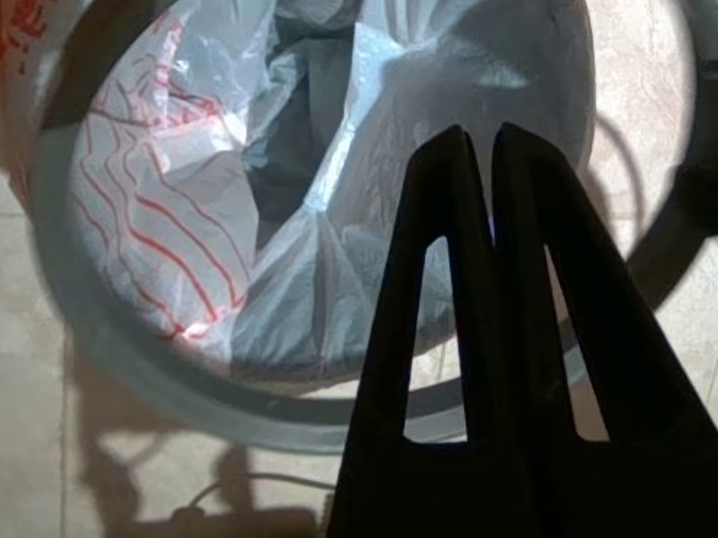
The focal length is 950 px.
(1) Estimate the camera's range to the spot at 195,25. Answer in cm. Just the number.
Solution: 45.7
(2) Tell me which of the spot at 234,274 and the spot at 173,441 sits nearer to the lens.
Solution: spot at 234,274
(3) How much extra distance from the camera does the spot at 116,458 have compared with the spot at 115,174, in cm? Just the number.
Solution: 33.0
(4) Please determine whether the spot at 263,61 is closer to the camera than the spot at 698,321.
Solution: Yes.
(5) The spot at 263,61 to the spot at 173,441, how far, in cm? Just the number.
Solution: 37.8
